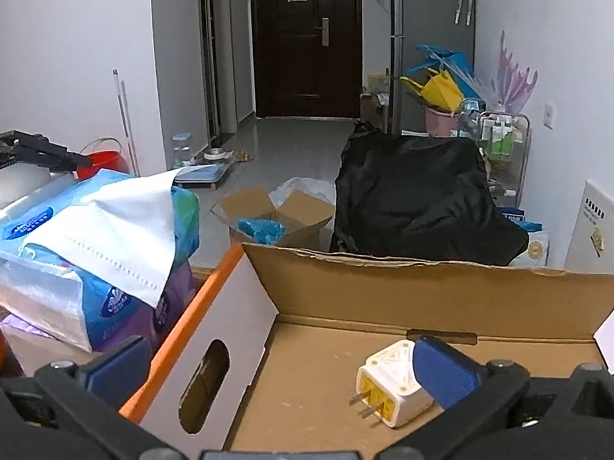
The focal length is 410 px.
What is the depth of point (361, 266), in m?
0.289
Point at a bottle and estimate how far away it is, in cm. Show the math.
Position in the image: (181, 152)
Endpoints: (181, 134), (183, 167)
Size in the image = sqrt((183 - 181)^2 + (167 - 134)^2) = 33 px
Actual size: about 21.9 cm
Depth = focal length * actual size / size in the image = 410 * 21.9 / 33 = 272.1 cm
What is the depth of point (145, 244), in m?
0.243
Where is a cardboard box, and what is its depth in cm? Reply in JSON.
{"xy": [301, 214], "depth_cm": 169.6}
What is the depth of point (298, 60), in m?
4.105
